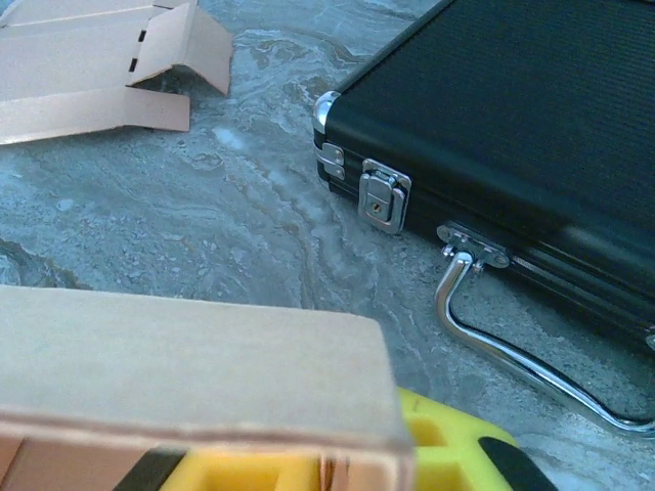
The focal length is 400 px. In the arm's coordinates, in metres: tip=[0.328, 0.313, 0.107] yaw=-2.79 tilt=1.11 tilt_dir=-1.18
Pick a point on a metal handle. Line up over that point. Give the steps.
Metal handle: at (517, 360)
Spot straight below the gripper: (349, 465)
Offset right in the picture ≈ 0.075 m
Offset up in the picture ≈ 0.037 m
Picture right, in the arm's axes = (cos(yaw), sin(yaw)) = (cos(-2.79), sin(-2.79)) = (-0.939, -0.344)
Picture up, in the arm's axes = (-sin(yaw), cos(yaw)) = (0.344, -0.939)
Move = offset right × picture right + offset up × picture up = 0.075 × (-0.939, -0.344) + 0.037 × (0.344, -0.939) = (-0.058, -0.061) m
Goal = tip + move = (0.328, 0.313) + (-0.058, -0.061) = (0.270, 0.252) m
Distance to move = √((-0.058)² + (-0.061)²) = 0.084 m
Lined up to begin with (within 0.02 m)? 0.084 ≥ 0.02, so no
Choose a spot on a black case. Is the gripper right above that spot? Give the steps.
Black case: at (498, 123)
Spot straight below the gripper: (349, 465)
Offset right in the picture ≈ 0.077 m
Offset up in the picture ≈ 0.126 m
Picture right, in the arm's axes = (cos(yaw), sin(yaw)) = (cos(-2.79), sin(-2.79)) = (-0.939, -0.344)
Picture up, in the arm's axes = (-sin(yaw), cos(yaw)) = (0.344, -0.939)
Move = offset right × picture right + offset up × picture up = 0.077 × (-0.939, -0.344) + 0.126 × (0.344, -0.939) = (-0.029, -0.145) m
Goal = tip + move = (0.328, 0.313) + (-0.029, -0.145) = (0.299, 0.168) m
Distance to move = √((-0.029)² + (-0.145)²) = 0.148 m
Lined up (within 0.02 m)? 0.148 ≥ 0.02, so no
